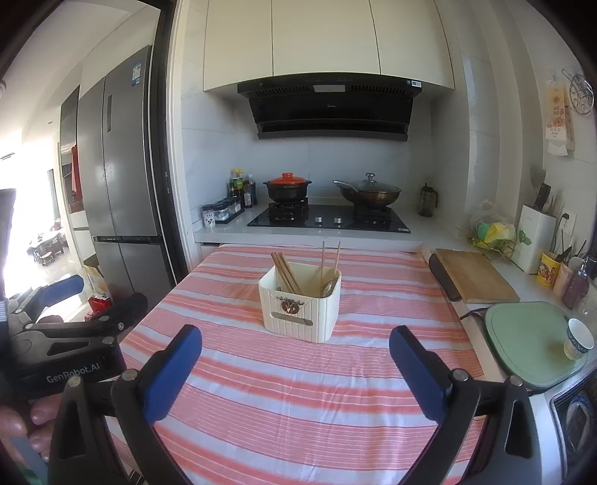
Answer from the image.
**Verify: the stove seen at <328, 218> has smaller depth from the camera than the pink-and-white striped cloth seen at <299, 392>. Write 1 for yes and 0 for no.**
0

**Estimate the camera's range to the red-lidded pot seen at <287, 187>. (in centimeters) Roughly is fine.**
Approximately 109cm.

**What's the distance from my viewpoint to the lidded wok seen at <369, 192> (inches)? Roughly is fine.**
I'd say 38in.

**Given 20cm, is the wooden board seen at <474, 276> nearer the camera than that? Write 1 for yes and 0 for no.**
0

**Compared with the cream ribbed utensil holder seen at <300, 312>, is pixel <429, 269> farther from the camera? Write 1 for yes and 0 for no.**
1

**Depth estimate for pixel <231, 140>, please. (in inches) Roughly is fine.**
It's roughly 51in from the lens.

